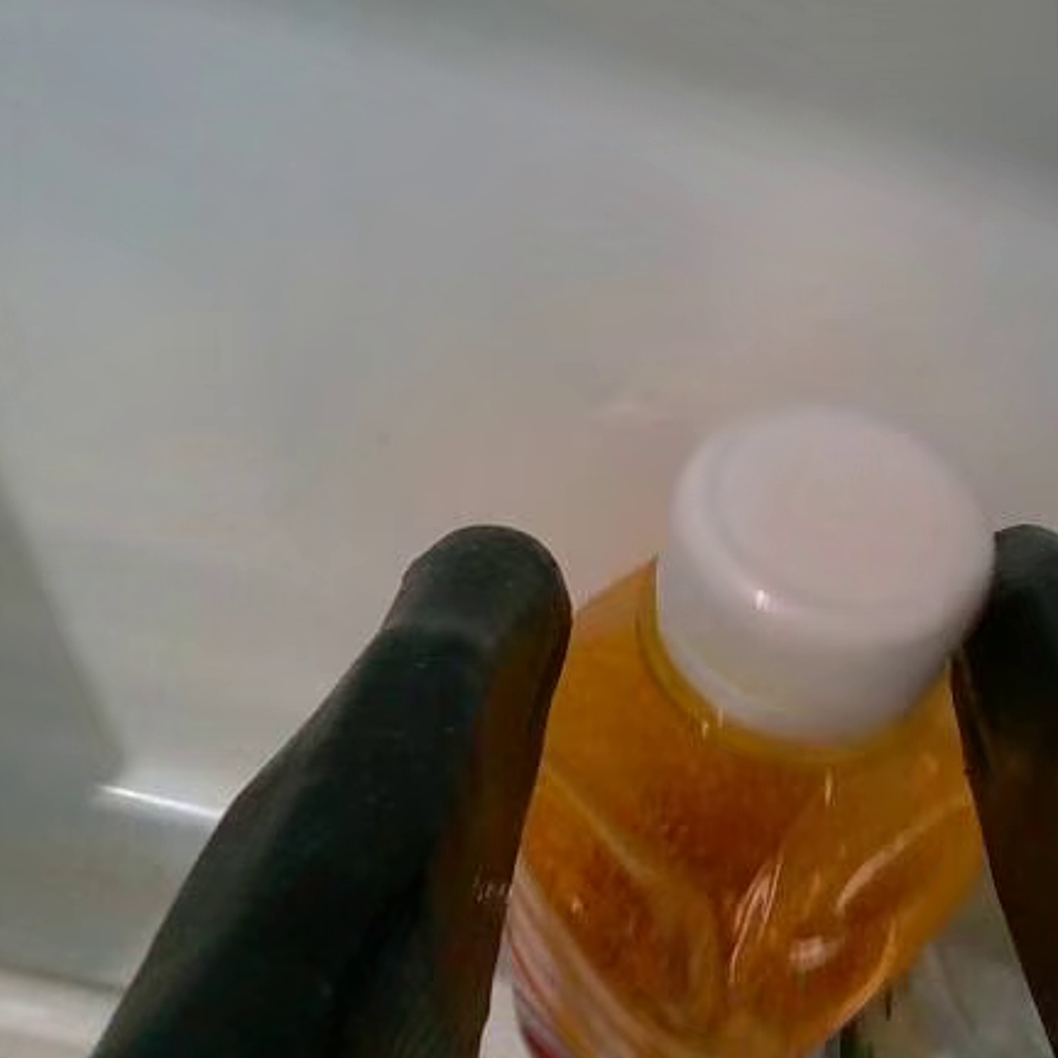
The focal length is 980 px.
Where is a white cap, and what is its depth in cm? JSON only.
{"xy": [829, 557], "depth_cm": 8.3}
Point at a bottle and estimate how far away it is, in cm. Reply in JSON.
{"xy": [753, 838], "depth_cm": 9.6}
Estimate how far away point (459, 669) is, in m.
0.071
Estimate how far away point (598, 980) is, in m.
0.110
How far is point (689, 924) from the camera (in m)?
0.101
